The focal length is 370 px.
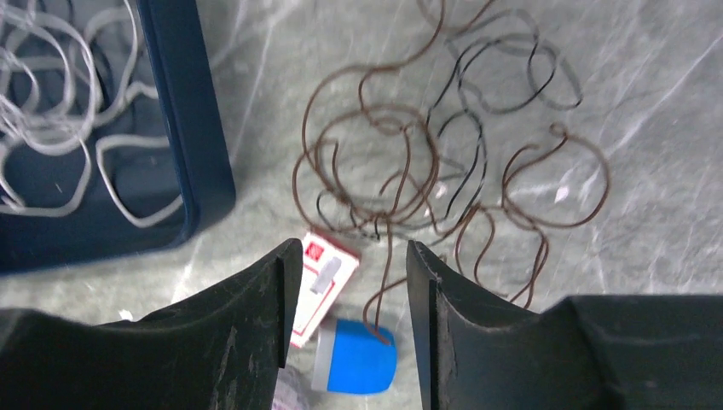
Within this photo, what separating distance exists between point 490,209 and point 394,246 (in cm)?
6.6

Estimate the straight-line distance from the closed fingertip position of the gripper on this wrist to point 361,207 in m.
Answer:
0.087

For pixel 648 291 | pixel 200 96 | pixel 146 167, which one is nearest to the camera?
pixel 200 96

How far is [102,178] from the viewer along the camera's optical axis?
0.228 meters

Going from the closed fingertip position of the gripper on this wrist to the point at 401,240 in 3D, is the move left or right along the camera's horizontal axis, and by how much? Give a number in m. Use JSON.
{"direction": "right", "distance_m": 0.028}

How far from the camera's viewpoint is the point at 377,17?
21.5 cm

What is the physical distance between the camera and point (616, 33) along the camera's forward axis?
0.716 ft

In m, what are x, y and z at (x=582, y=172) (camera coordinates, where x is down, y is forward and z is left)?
(-0.020, 0.233, -0.136)

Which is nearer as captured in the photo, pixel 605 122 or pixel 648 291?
pixel 605 122

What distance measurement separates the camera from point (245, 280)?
0.098 m

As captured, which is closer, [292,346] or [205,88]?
[205,88]

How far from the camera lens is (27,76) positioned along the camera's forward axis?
0.711 ft

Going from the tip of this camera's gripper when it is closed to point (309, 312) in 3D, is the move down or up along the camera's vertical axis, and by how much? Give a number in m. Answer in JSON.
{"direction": "down", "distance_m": 0.049}

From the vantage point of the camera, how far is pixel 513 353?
46mm

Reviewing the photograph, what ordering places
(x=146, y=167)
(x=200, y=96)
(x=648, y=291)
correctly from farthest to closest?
(x=648, y=291)
(x=146, y=167)
(x=200, y=96)

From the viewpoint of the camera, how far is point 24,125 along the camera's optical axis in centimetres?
22.1

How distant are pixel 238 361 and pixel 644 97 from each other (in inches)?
10.45

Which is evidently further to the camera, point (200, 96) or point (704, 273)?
point (704, 273)

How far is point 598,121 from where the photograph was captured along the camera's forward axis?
227mm

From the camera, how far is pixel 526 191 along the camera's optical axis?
9.24 inches

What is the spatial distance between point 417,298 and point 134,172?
0.202m

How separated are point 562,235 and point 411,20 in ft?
0.542

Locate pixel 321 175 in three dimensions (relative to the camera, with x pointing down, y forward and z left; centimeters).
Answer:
(-1.7, 23.1, 2.9)

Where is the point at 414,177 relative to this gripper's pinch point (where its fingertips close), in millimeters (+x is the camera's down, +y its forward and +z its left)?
(-35, 83, -35)

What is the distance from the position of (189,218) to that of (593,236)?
0.797ft

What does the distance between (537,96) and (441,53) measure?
6.5 cm

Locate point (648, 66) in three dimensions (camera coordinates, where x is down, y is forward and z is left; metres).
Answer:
(-0.083, 0.222, -0.170)
